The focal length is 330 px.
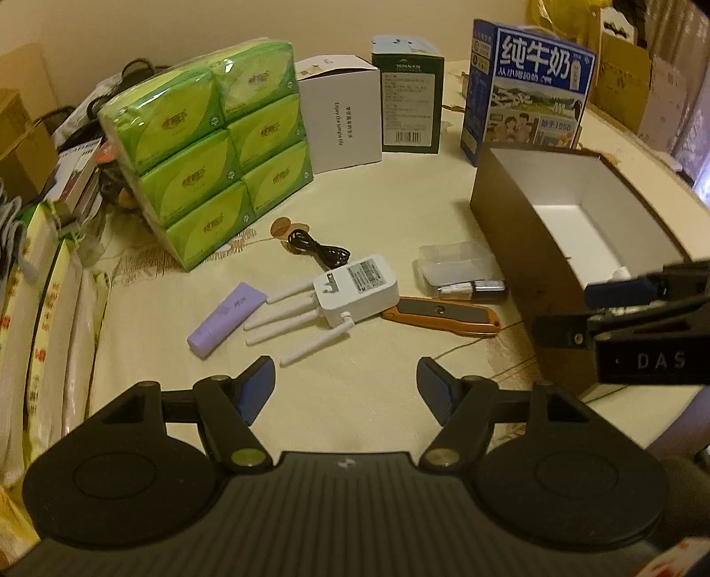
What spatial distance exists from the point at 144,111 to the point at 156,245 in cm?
25.4

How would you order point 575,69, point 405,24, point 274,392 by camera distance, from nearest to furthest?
point 274,392, point 575,69, point 405,24

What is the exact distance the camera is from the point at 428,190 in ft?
1.714

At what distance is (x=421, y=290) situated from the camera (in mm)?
393

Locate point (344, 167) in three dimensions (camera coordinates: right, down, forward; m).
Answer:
(-0.003, -0.206, 0.575)

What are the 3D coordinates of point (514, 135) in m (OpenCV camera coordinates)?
(0.313, -0.271, 0.511)

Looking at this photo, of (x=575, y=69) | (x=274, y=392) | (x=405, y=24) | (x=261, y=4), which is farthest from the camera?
(x=405, y=24)

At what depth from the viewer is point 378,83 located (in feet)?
1.536

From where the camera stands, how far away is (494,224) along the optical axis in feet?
1.344

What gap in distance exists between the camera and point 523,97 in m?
0.451

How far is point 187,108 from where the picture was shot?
1.041 ft

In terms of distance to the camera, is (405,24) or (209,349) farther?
(405,24)

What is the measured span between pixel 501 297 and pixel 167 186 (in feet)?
1.387

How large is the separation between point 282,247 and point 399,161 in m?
0.290

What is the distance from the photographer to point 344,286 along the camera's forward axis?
35.5 cm

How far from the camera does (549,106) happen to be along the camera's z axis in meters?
0.457

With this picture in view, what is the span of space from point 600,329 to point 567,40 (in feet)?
5.068

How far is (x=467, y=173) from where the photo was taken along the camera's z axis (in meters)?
0.555

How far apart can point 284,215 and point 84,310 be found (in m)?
0.335

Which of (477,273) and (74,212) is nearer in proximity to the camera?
(477,273)

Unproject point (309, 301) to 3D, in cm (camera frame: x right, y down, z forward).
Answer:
(-4.2, 2.2, 38.7)

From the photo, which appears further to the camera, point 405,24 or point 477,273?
point 405,24

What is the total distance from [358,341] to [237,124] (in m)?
0.314
